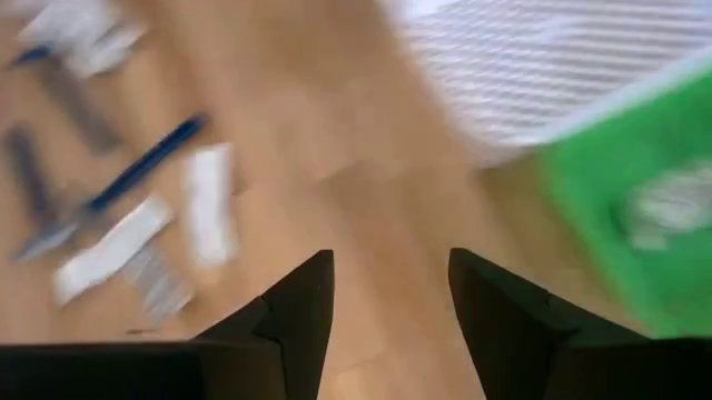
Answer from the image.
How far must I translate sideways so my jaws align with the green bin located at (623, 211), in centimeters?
14.2 centimeters to the right
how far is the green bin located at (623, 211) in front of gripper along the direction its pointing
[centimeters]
around 9.7 centimeters
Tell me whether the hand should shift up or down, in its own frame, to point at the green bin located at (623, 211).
down
